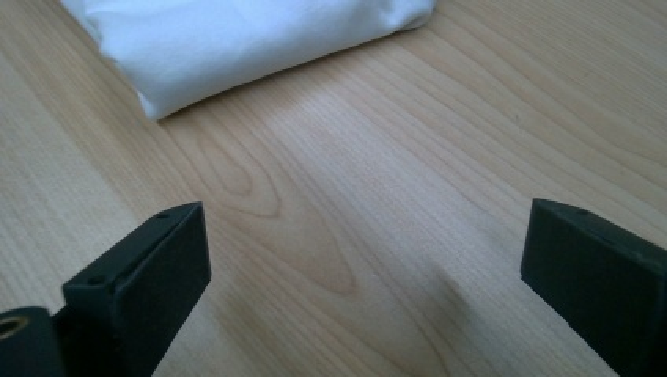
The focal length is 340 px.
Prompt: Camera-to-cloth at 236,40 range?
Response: Its depth is about 124 millimeters.

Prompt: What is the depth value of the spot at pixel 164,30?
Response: It's about 118 millimeters away.

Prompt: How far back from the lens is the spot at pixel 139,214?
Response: Roughly 118 millimeters from the viewpoint.

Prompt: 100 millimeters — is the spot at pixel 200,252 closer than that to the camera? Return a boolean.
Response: true

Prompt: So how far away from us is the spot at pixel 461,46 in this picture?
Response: The camera is 164 millimeters from the spot at pixel 461,46.

